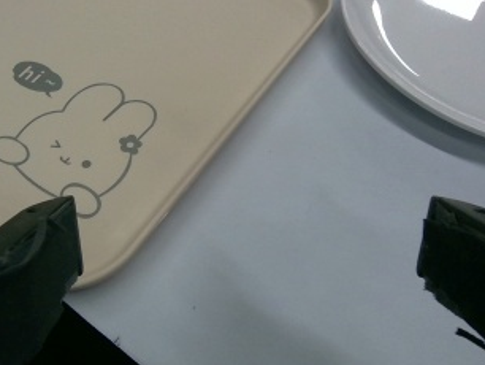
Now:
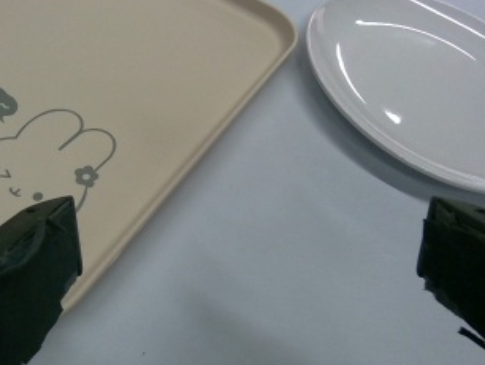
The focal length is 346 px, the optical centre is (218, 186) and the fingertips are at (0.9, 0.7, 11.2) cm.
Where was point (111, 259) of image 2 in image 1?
[148, 232]
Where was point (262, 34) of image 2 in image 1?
[295, 3]
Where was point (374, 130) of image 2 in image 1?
[419, 93]
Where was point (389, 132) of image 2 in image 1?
[435, 93]
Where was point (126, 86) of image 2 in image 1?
[162, 59]
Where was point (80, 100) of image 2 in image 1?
[120, 74]
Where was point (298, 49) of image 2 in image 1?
[333, 15]
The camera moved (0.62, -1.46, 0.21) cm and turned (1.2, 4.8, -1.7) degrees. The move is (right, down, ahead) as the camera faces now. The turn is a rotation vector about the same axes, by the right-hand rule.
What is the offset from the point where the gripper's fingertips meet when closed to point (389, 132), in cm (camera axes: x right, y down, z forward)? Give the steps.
Same point in image 1: (435, 93)
Lens distortion: small
Corrected for the turn = (435, 93) rotated by (-1.2, -4.8, 1.7) degrees = (398, 111)
Shift in y = 111 − 132 = -21 px
Pixels from centre = 111 − 186 = -75 px
Depth = (focal length × move down − pixels from centre × move ahead) ÷ shift = (346 × (-1.46) − (-75) × 0.21) ÷ (-21) = (-505.16 − (-15.75)) ÷ (-21) = -489.41 ÷ (-21) = 23.3 cm
Right of the camera = (x − centre x) × depth ÷ focal length = (389 − 218) × 23.3 ÷ 346 = 11.5 cm
Down from the camera = (y − centre y) × depth ÷ focal length = (132 − 186) × 23.3 ÷ 346 = -3.6 cm
From the fingertips = (right, down, depth) − fingertips = (11.5, -3.6, 23.3) − (0.9, 0.7, 11.2) = (10.6, -4.3, 12.1) cm
Between the fingers? no
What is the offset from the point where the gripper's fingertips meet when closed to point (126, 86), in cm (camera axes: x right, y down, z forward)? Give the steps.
Same point in image 1: (162, 59)
Lens distortion: small
Corrected for the turn = (162, 59) rotated by (-1.2, -4.8, 1.7) degrees = (136, 63)
Shift in y = 63 − 86 = -23 px
Pixels from centre = 63 − 186 = -123 px
Depth = (focal length × move down − pixels from centre × move ahead) ÷ shift = (346 × (-1.46) − (-123) × 0.21) ÷ (-23) = (-505.16 − (-25.83)) ÷ (-23) = -479.33 ÷ (-23) = 20.8 cm
Right of the camera = (x − centre x) × depth ÷ focal length = (126 − 218) × 20.8 ÷ 346 = -5.5 cm
Down from the camera = (y − centre y) × depth ÷ focal length = (86 − 186) × 20.8 ÷ 346 = -6.0 cm
From the fingertips = (right, down, depth) − fingertips = (-5.5, -6.0, 20.8) − (0.9, 0.7, 11.2) = (-6.4, -6.7, 9.6) cm
Between the fingers? no
